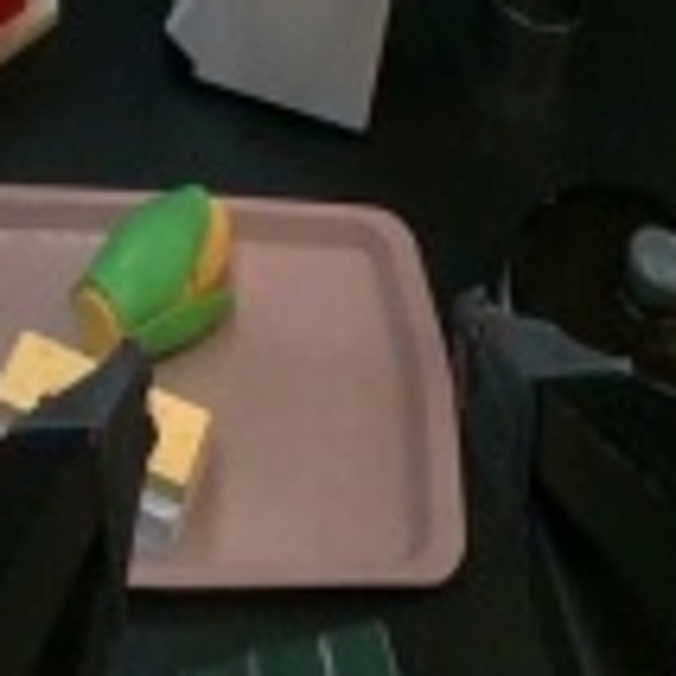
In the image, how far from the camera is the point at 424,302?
17.55 inches

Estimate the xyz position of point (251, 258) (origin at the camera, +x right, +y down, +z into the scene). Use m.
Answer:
(-0.039, -0.028, 0.453)

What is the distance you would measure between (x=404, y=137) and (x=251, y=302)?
4.79 inches

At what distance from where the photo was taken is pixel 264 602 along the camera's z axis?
0.369 meters

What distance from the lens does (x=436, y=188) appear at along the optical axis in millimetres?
496

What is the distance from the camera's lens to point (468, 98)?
536 mm

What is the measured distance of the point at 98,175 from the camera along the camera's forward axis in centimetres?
46.5

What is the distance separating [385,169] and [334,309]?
0.262ft

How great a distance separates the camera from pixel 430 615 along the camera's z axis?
37.9 cm

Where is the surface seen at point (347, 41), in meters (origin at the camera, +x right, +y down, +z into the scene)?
(0.005, -0.111, 0.490)

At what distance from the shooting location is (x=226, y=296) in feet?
1.363

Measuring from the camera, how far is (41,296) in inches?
16.59

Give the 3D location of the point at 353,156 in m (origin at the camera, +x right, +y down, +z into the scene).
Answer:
(0.008, -0.069, 0.499)

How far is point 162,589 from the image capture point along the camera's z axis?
0.359 metres
